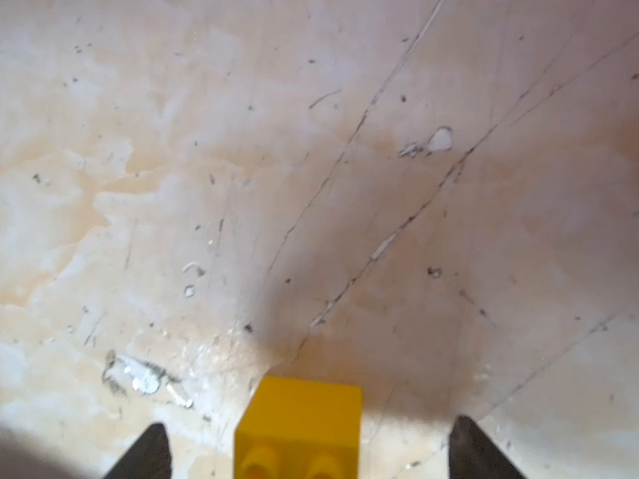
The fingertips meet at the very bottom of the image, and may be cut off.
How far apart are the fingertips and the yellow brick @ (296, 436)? approx. 6mm
